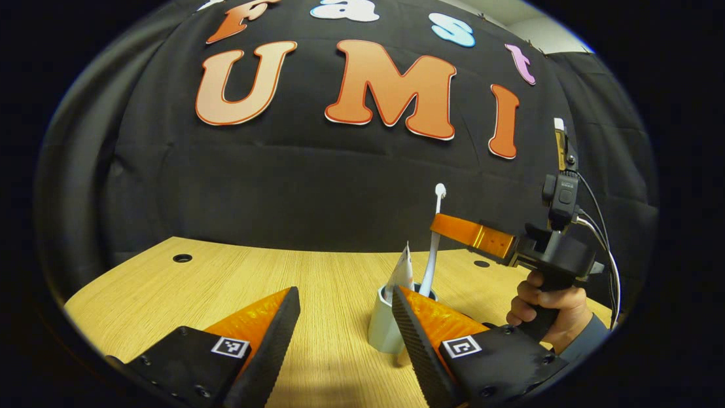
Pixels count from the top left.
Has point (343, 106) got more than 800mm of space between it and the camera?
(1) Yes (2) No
2
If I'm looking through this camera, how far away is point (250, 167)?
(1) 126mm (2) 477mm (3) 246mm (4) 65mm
2
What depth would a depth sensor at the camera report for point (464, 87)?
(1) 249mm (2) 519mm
2
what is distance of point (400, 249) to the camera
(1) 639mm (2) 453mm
1
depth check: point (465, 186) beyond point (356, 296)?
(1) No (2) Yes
2
